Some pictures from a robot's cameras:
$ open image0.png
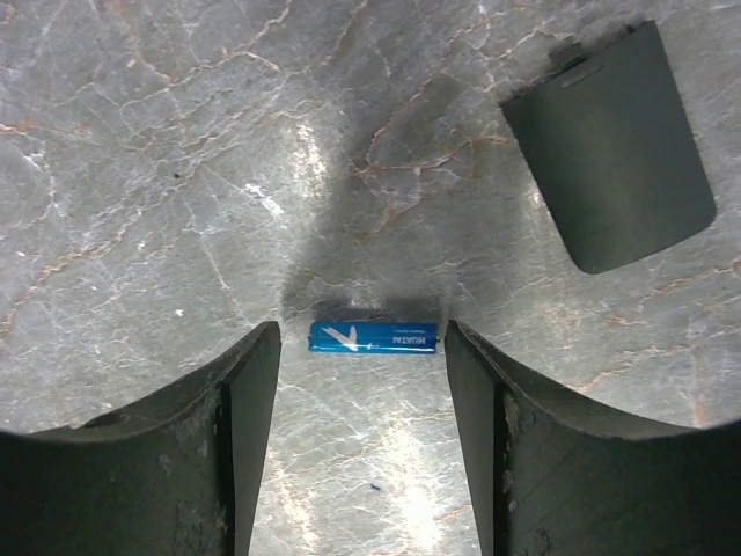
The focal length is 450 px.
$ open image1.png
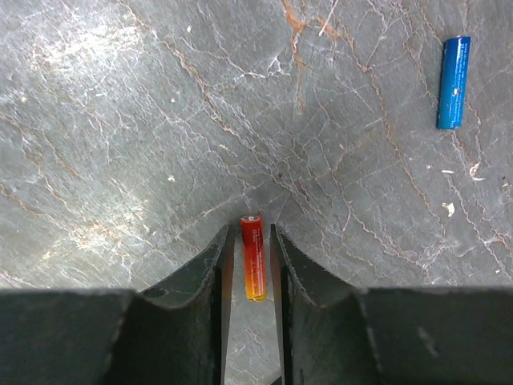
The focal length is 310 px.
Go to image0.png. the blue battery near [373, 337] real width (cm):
1.0
